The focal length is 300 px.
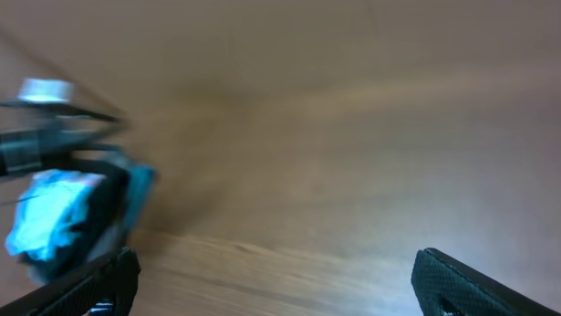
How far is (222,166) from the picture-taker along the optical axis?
68.7 cm

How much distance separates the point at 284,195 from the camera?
58.0cm

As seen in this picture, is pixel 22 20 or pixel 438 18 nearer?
pixel 438 18

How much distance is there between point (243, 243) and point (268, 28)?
0.42 metres

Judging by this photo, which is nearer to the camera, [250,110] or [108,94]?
[250,110]

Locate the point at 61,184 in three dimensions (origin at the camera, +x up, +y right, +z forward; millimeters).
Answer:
(-64, -520, 689)

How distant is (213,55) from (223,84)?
9.5cm

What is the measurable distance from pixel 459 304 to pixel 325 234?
44.5 centimetres

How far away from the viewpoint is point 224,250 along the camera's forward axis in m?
0.57

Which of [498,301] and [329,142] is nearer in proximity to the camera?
[498,301]

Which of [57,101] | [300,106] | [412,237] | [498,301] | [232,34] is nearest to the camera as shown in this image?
[498,301]

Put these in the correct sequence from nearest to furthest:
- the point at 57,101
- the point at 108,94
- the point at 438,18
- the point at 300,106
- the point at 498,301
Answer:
the point at 498,301
the point at 57,101
the point at 438,18
the point at 300,106
the point at 108,94

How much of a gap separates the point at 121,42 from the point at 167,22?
0.536 ft

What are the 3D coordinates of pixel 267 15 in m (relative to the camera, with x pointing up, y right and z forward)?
(0.273, -0.025, 0.564)

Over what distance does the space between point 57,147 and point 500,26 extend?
0.70 meters

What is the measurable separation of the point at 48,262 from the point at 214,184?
1.259 ft

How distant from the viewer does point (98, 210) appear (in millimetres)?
649

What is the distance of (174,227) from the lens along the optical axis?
0.65 meters

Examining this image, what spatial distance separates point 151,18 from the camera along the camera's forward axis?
2.042 ft

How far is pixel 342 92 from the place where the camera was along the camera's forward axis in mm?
653

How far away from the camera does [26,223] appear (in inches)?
26.20

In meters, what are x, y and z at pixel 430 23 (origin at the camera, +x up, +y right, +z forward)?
(0.235, 0.261, 0.513)

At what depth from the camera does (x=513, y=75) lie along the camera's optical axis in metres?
0.52
